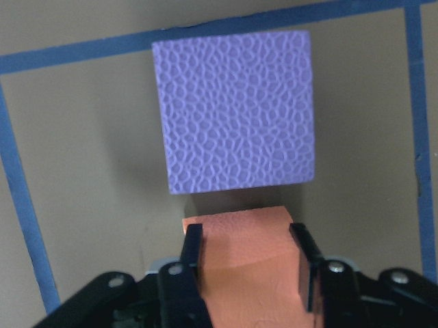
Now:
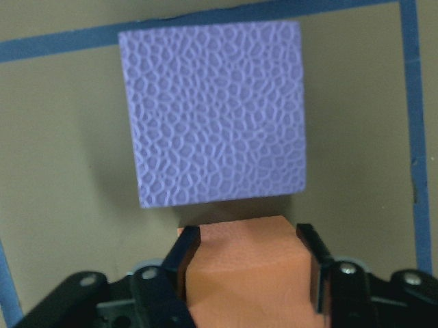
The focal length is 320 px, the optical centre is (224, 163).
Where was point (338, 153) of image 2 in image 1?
[346, 149]
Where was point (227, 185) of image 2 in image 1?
[244, 175]
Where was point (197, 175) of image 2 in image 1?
[218, 166]
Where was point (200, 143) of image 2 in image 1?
[222, 138]
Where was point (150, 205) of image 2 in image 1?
[178, 192]
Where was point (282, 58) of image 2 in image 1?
[294, 63]
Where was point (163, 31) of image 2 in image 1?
[190, 40]
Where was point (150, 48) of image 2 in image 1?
[179, 56]
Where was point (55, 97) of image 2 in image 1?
[88, 98]
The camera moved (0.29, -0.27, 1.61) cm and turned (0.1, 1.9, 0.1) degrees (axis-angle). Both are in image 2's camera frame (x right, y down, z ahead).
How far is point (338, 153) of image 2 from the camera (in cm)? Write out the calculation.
Same point in image 1: (346, 149)
Lens distortion: small
With the camera's turn undone = (346, 149) rotated by (-0.1, -1.9, -0.1) degrees = (334, 150)
Disparity in x = 334 - 338 = -4 px, too small to triangulate
Depth ≈ 18.3 cm
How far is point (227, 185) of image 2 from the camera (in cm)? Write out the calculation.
Same point in image 1: (244, 175)
Lens distortion: small
With the camera's turn undone = (244, 175) rotated by (-0.1, -1.9, -0.1) degrees = (233, 176)
Disparity in y = 176 - 185 = -9 px, too small to triangulate
Depth ≈ 11.2 cm
